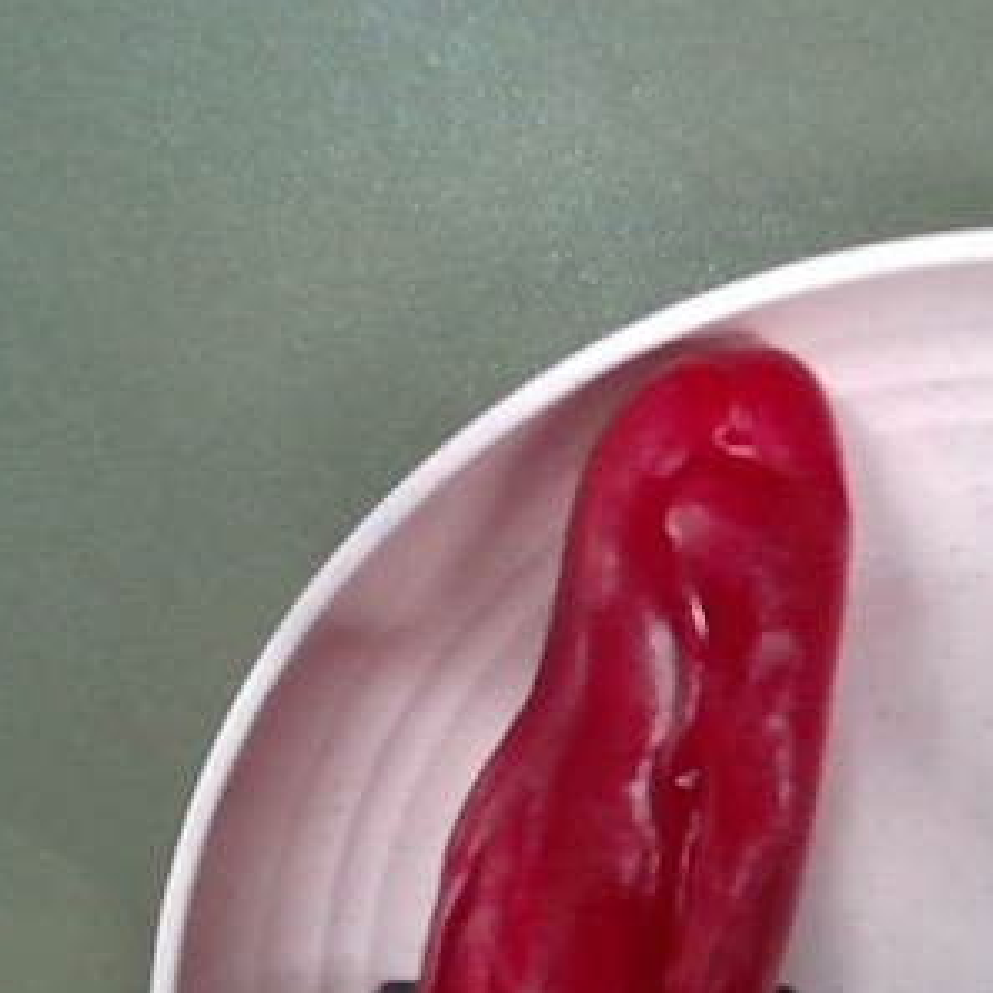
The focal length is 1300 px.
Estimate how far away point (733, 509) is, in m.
0.12
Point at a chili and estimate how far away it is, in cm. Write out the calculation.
Position in the image: (636, 824)
Edge pixels: (450, 849), (789, 910)
Size in pixels = sqrt((789 - 450)^2 + (910 - 849)^2) = 344 px
True size: about 3.4 cm
Distance = focal length * true size / size in pixels = 1300 * 3.4 / 344 = 12.8 cm
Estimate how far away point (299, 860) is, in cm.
15.1
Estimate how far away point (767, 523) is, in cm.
12.6
